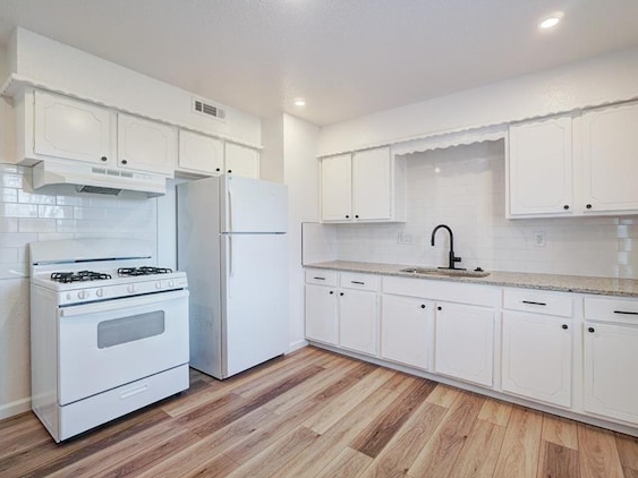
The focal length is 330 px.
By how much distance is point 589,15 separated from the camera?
1.83 meters

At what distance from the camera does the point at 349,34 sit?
2094 mm

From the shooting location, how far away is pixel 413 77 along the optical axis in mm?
2630

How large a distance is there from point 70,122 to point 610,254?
13.1 feet

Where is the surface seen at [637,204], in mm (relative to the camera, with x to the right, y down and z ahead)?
(2087, -226, 2067)

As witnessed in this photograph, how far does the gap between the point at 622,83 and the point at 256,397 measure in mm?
3417

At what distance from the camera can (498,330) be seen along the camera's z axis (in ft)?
7.73

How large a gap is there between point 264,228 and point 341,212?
95cm

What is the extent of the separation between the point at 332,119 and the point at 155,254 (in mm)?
2244

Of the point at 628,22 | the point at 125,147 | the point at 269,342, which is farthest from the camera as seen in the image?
the point at 269,342

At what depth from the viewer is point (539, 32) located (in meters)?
2.00

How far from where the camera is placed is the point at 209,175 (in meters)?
3.21

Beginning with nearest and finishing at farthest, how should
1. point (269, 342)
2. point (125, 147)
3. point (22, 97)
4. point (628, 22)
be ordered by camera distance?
1. point (628, 22)
2. point (22, 97)
3. point (125, 147)
4. point (269, 342)

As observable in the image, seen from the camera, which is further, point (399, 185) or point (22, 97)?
point (399, 185)

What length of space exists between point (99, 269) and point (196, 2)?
2002 mm

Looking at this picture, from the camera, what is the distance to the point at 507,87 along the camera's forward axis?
260 cm

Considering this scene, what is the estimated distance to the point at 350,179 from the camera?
354cm

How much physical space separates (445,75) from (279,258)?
2.14m

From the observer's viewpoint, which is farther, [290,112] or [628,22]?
[290,112]

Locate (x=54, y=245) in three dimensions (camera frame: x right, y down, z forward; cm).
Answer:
(-188, 4, 244)

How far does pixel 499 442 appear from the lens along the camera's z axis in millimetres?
1919

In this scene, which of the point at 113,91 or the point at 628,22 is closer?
the point at 628,22

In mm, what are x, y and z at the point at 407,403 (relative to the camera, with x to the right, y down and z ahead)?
(650, 1207, 2388)
